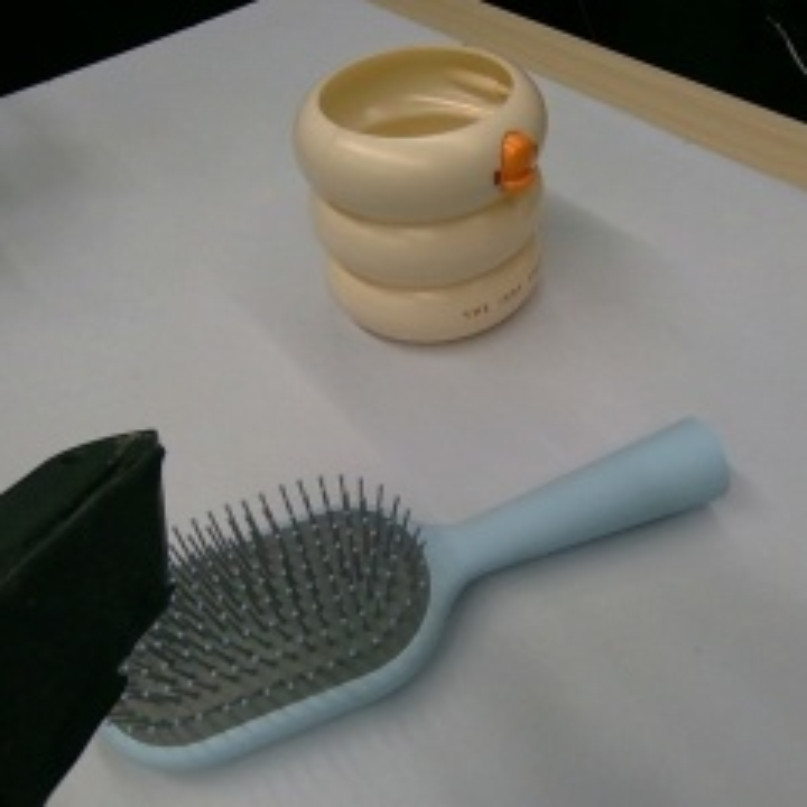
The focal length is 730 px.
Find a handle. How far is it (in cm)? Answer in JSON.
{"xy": [650, 479], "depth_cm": 25.1}
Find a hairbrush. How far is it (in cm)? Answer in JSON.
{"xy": [321, 583], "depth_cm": 23.6}
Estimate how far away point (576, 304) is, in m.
0.34
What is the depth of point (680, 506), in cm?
25.4
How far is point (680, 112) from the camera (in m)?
0.49
